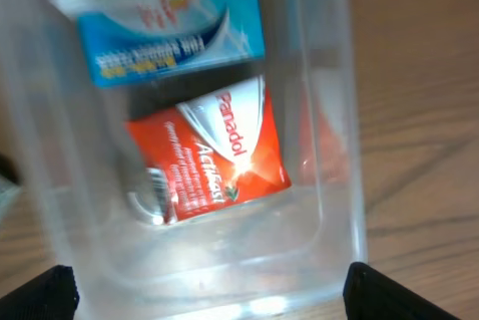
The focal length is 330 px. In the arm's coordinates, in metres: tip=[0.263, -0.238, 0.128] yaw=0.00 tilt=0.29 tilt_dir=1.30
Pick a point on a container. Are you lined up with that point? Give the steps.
Container: pixel (254, 260)
Going straight down, the gripper lands at: (186, 192)
Error right in the picture ≈ 0.052 m
Error up in the picture ≈ -0.064 m
Picture right, in the arm's axes = (cos(yaw), sin(yaw)) = (cos(0.00), sin(0.00)) = (1.000, 0.000)
Picture up, in the arm's axes = (-sin(yaw), cos(yaw)) = (0.000, 1.000)
Move = error right × picture right + error up × picture up = 0.052 × (1.000, 0.000) + (-0.064) × (0.000, 1.000) = (0.052, -0.064) m
Goal = tip + move = (0.263, -0.238) + (0.052, -0.064) = (0.315, -0.302) m
Length of the move = √(0.052² + (-0.064)²) = 0.082 m
Lined up (within 0.02 m)? 0.082 ≥ 0.02, so no
